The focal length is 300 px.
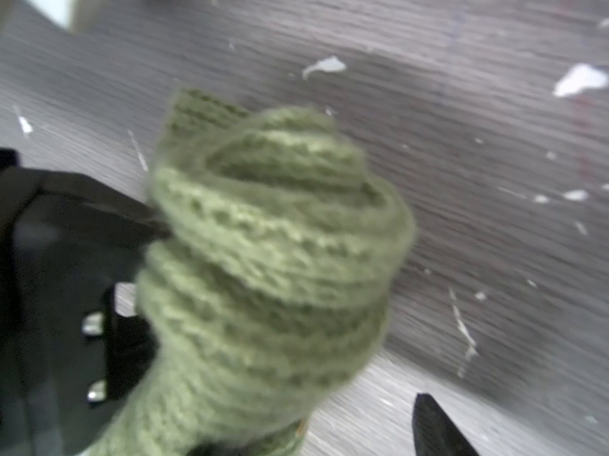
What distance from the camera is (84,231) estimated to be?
7.9 cm

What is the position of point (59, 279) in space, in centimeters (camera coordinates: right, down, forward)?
(-5.5, 1.1, 7.6)

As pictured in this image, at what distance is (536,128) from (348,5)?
2.64 inches

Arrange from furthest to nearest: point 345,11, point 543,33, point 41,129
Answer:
point 41,129 > point 345,11 > point 543,33

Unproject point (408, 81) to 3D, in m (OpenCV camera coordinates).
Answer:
(0.033, -0.043, 0.092)

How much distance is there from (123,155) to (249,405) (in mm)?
153

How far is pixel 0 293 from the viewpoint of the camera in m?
0.073

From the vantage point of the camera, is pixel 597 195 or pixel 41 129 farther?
pixel 41 129

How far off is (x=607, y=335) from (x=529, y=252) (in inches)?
1.24

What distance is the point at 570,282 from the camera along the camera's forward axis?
80mm

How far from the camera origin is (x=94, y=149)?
7.25 inches

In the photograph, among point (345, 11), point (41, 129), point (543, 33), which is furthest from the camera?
point (41, 129)

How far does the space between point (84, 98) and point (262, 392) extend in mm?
184

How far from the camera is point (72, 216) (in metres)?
0.083

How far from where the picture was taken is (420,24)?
0.087 metres

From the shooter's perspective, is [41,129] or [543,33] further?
[41,129]

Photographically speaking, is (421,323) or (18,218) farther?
(421,323)

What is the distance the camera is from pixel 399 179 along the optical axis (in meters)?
0.100

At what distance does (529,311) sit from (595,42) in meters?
0.071

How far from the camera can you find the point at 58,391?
83mm

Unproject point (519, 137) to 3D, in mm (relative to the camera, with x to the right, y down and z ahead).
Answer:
(62, -24, 80)

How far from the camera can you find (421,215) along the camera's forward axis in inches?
3.89

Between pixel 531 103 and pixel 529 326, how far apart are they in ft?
0.208
